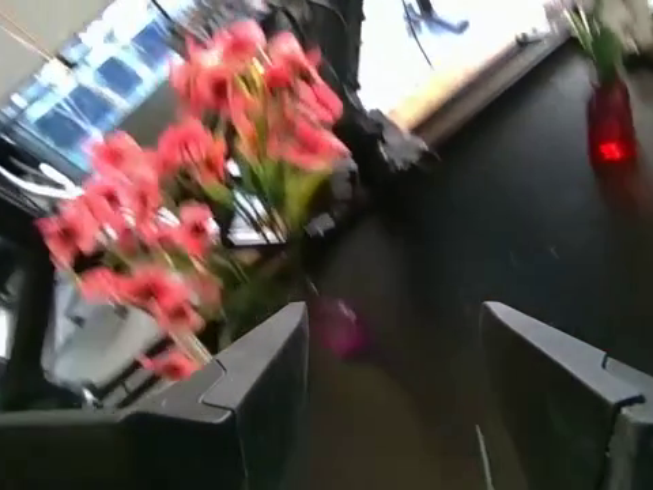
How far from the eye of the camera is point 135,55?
2.916 meters

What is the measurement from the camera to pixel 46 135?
116.02 inches

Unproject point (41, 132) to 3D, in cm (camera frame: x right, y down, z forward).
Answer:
(-179.9, -71.1, 292.5)

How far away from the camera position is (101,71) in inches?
113.52

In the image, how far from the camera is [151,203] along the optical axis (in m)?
0.445

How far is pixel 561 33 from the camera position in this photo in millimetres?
659

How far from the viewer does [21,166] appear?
2.314 m

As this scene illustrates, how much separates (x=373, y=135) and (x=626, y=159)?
0.334m

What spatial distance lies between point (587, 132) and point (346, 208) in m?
0.356

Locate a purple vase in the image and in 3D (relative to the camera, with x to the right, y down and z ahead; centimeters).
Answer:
[342,331], at (2.2, 11.2, 57.5)

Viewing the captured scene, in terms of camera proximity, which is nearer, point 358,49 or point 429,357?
point 429,357

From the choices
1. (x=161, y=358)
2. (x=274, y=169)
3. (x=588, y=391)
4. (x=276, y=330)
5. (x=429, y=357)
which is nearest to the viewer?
(x=588, y=391)

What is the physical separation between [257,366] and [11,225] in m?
0.542

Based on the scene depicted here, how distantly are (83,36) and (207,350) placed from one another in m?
2.750

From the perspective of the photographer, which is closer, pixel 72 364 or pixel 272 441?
pixel 272 441

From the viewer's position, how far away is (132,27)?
2821 millimetres

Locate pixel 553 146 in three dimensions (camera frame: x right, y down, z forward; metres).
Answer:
(0.307, -0.134, 0.572)

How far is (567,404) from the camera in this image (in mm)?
68
